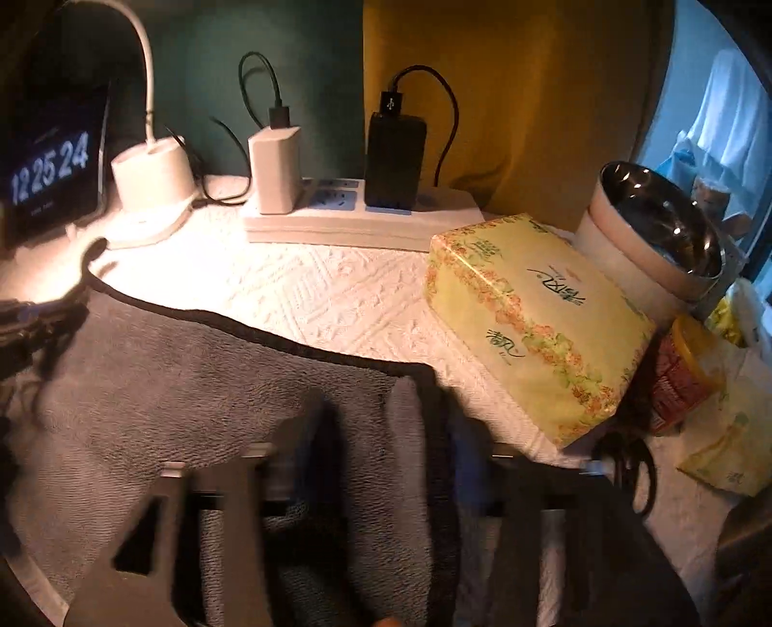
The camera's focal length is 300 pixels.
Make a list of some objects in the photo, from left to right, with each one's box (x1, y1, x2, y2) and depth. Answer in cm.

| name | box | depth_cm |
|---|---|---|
| white desk lamp | [70, 0, 198, 248] | 19.8 |
| white power strip | [240, 179, 484, 252] | 20.2 |
| white charger | [248, 126, 303, 215] | 16.2 |
| black charger | [365, 65, 459, 210] | 17.2 |
| yellow tissue pack | [425, 214, 655, 448] | 10.7 |

